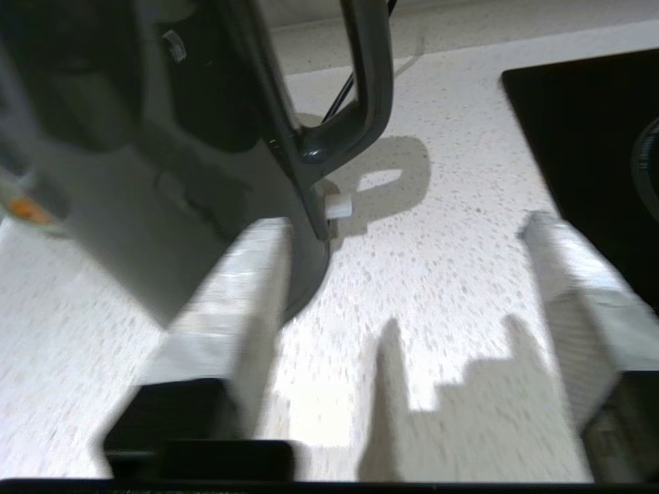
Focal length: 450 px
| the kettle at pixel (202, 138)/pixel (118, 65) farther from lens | kettle at pixel (202, 138) |
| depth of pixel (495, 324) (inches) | 10.9 |
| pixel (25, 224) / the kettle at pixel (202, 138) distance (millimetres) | 271 |
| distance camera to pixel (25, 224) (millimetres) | 380 |
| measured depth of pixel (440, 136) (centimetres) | 38.7 |
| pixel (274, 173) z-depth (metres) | 0.233 |
